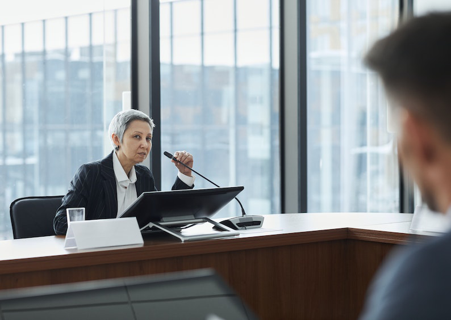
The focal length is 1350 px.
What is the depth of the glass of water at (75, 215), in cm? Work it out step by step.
Endpoints: (66, 216), (85, 216)
Physical size ≈ 7.1 cm
Apparent size = 85 − 66 = 19 px
Depth = focal length × physical size / apparent size = 1350 × 7.1 / 19 = 504.5 cm
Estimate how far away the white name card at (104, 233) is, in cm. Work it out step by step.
Endpoints: (66, 236), (140, 230)
Physical size ≈ 27.4 cm
Apparent size = √((140 − 66)² + (236 − 230)²) = 74 px
Depth = focal length × physical size / apparent size = 1350 × 27.4 / 74 = 499.9 cm
